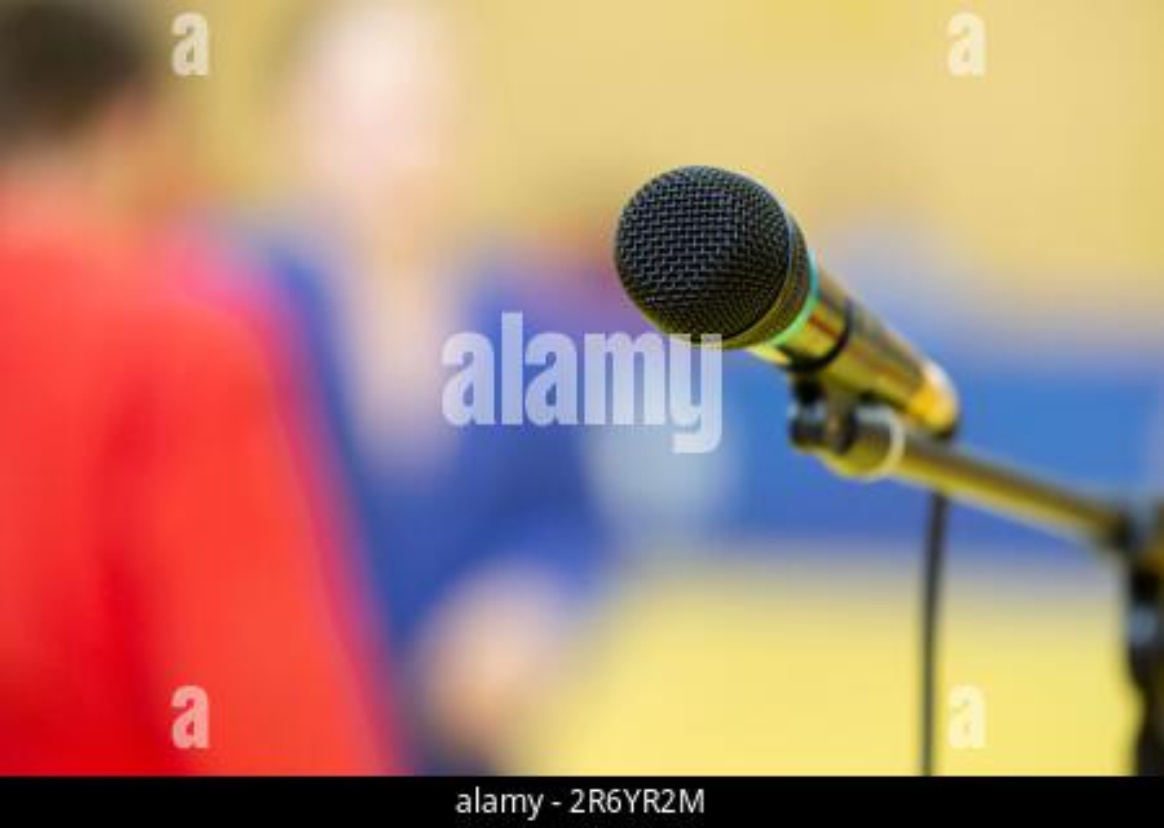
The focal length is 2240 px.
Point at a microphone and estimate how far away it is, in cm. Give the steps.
Location: (766, 293)
Endpoints: (629, 203), (955, 420)
Apparent size = sqrt((955 - 629)**2 + (420 - 203)**2) = 392 px
Real size ~ 10.4 cm
Distance from the camera = focal length * real size / apparent size = 2240 * 10.4 / 392 = 59.4 cm
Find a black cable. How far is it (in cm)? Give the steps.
Location: (932, 622)
Endpoints: (924, 774), (937, 492)
Apparent size = sqrt((937 - 924)**2 + (774 - 492)**2) = 282 px
Real size ~ 10.3 cm
Distance from the camera = focal length * real size / apparent size = 2240 * 10.3 / 282 = 81.8 cm
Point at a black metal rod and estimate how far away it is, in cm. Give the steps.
Location: (955, 474)
Endpoints: (792, 420), (1129, 531)
Apparent size = sqrt((1129 - 792)**2 + (531 - 420)**2) = 355 px
Real size ~ 11.2 cm
Distance from the camera = focal length * real size / apparent size = 2240 * 11.2 / 355 = 70.7 cm
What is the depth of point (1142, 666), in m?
0.840
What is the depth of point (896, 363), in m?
0.676
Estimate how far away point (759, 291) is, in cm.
58.6
